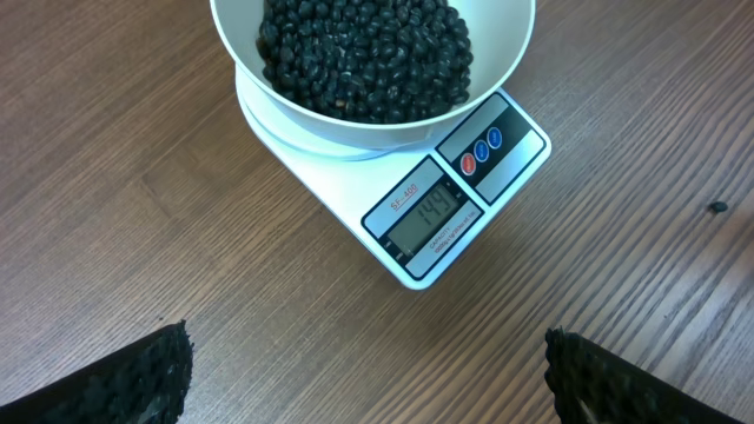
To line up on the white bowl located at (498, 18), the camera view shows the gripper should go up.
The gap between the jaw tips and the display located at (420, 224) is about 6.4 inches.
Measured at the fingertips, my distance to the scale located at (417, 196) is 6.7 inches.
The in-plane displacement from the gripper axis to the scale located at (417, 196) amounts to 1.1 inches to the right and 1.2 inches down.
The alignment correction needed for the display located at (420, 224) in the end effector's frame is 1.1 inches to the right and 1.8 inches down.
